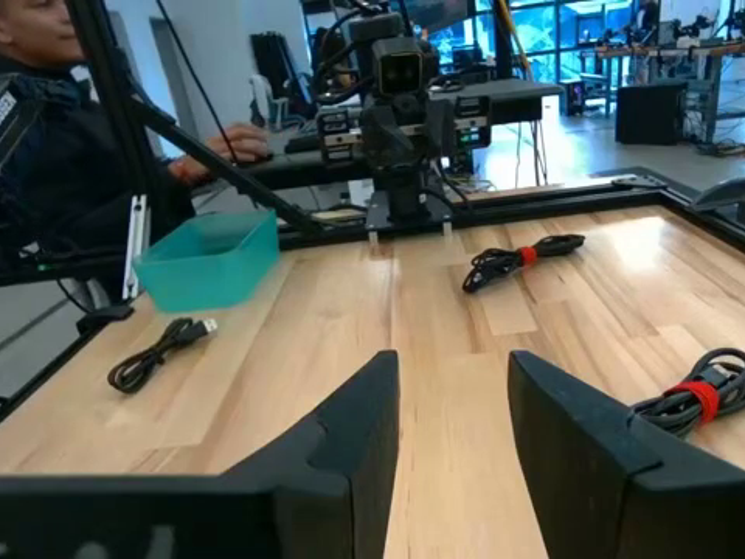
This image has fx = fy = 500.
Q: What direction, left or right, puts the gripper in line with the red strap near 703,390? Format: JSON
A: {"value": "right"}
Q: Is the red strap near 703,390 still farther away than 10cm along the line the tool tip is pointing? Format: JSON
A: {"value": true}
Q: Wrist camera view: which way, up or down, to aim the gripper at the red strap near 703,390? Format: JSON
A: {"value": "down"}
